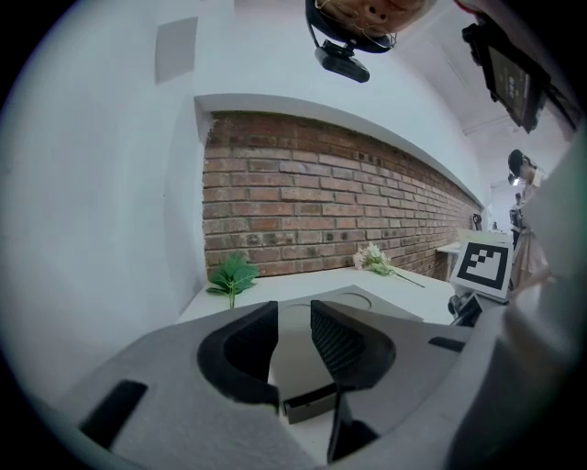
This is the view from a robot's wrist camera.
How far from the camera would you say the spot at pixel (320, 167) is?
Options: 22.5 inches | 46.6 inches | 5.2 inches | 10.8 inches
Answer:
22.5 inches
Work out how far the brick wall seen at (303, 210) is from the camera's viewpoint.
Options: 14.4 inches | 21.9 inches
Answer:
21.9 inches
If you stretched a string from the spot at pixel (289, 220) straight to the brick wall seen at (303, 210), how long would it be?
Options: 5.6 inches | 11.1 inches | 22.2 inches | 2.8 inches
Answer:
2.8 inches
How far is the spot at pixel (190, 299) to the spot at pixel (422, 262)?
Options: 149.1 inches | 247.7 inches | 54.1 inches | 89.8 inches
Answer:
54.1 inches
